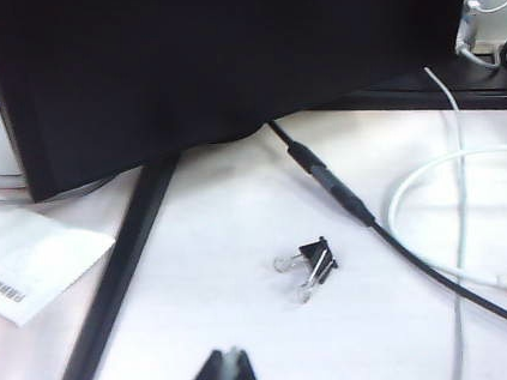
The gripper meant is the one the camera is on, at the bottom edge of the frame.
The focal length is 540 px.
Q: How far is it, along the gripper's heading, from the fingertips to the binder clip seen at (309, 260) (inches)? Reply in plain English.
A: For the fingertips to be even with the binder clip seen at (309, 260), the arm must advance 6.9 in.
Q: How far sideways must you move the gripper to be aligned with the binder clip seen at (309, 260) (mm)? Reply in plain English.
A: The side offset from the fingertips to the binder clip seen at (309, 260) works out to 22 mm right.
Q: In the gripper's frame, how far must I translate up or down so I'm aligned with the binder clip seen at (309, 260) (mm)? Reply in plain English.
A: The up/down offset of the binder clip seen at (309, 260) from the tool axis, in gripper coordinates, is 123 mm down.
